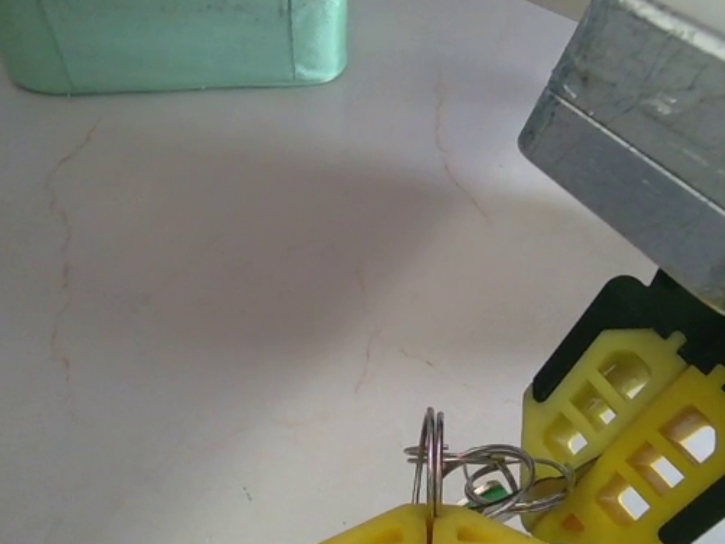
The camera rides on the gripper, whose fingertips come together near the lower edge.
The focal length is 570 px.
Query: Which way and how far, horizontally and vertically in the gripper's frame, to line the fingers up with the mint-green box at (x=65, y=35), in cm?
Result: left by 24.0, up by 8.3
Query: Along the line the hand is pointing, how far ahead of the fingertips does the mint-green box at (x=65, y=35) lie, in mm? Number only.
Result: 348
